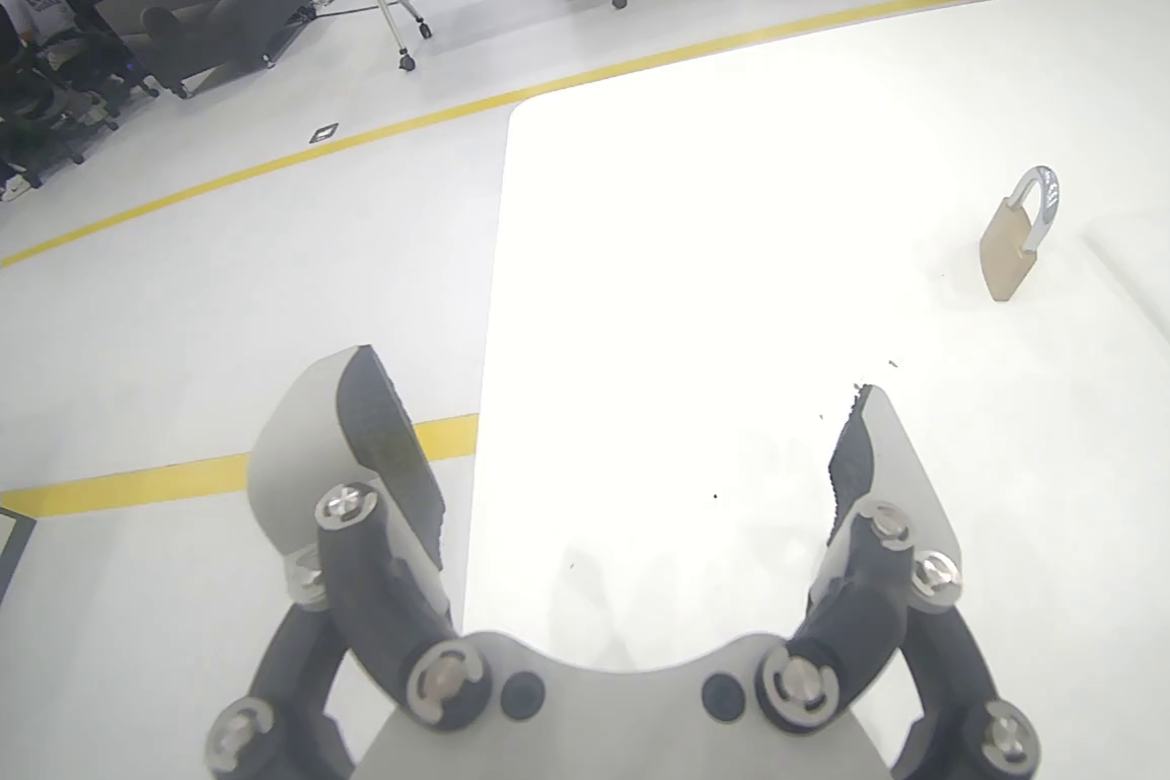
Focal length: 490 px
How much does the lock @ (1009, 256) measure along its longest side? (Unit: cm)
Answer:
At full length, the lock @ (1009, 256) measures close to 6 cm.
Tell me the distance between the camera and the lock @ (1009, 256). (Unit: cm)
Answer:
The distance between the lens and the lock @ (1009, 256) is 24 cm.
